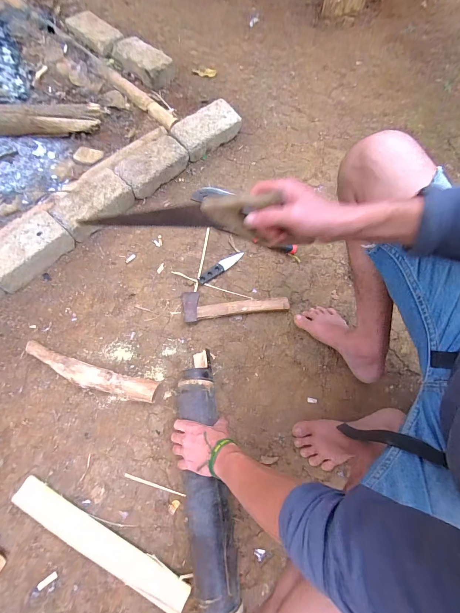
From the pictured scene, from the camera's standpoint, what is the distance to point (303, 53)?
1138 millimetres

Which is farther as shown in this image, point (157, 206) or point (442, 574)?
point (157, 206)

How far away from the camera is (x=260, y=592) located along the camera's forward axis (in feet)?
1.838

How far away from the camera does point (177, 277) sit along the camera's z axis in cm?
79.6

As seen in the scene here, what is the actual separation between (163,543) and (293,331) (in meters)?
0.530

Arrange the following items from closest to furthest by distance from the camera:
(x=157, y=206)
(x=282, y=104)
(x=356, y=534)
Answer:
(x=356, y=534), (x=157, y=206), (x=282, y=104)

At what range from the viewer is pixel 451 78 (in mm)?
1124

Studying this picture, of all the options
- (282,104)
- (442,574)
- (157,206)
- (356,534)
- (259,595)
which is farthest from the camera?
(282,104)

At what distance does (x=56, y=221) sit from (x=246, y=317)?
0.562 meters

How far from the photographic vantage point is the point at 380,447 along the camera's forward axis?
1.499ft

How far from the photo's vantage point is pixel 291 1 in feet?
4.094

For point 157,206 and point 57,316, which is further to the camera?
point 157,206

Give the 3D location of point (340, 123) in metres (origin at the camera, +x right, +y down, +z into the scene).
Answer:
(0.378, -0.628, 1.006)

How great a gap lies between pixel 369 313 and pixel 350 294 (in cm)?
21.5

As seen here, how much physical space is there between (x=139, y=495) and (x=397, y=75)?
5.242ft

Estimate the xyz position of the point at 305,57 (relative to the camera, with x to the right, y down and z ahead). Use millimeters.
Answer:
(291, -965, 1133)

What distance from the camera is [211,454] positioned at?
0.514m

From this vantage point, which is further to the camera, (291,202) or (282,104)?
(282,104)

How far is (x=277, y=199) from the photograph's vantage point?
0.363m

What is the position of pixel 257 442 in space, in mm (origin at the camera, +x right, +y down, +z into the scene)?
(61, 305, 656)

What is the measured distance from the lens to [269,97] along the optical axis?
1.056 metres

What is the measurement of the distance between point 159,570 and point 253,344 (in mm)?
486

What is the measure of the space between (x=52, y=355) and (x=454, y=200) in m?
0.799
